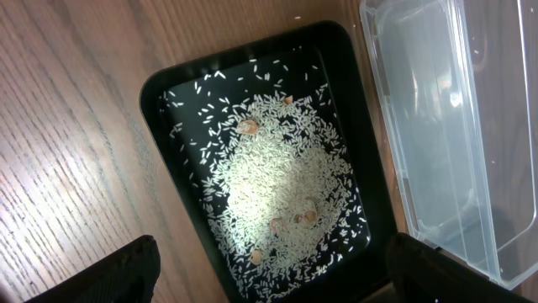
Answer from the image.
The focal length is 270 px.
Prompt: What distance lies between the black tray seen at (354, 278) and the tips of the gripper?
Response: 10.8 inches.

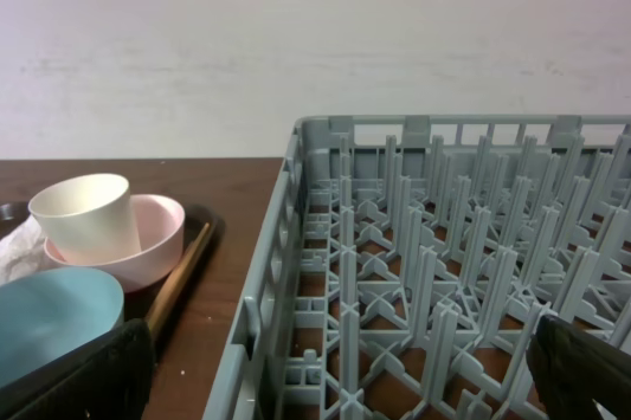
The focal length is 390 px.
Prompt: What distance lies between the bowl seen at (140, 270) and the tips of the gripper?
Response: 11.3 inches.

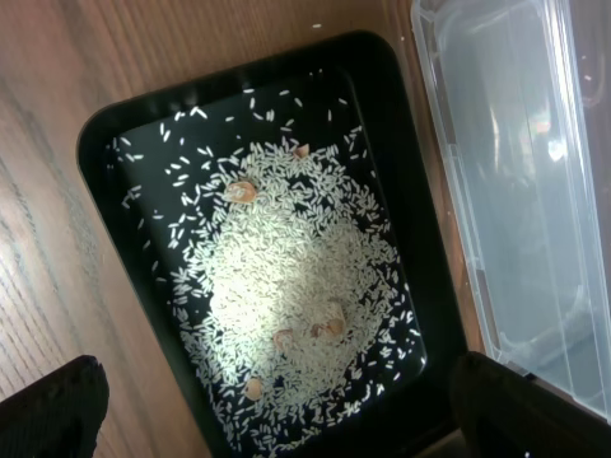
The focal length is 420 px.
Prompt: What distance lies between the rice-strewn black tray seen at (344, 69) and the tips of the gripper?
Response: 9.2 inches.

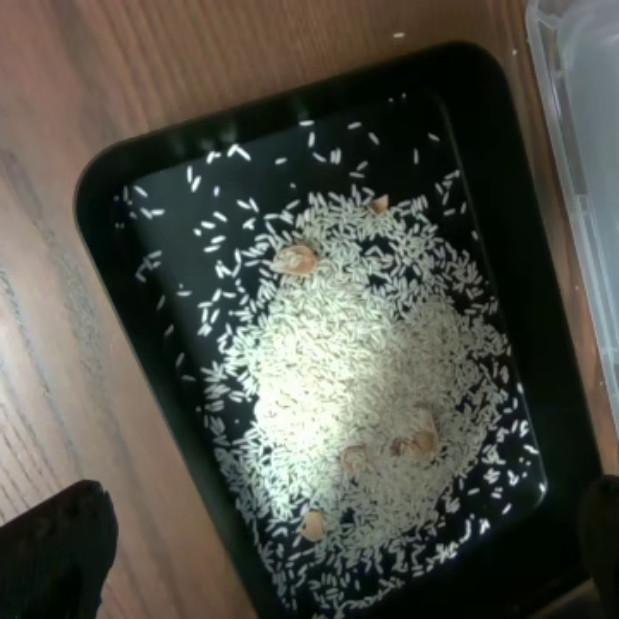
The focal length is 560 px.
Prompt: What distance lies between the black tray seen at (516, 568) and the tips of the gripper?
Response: 10.8 inches.

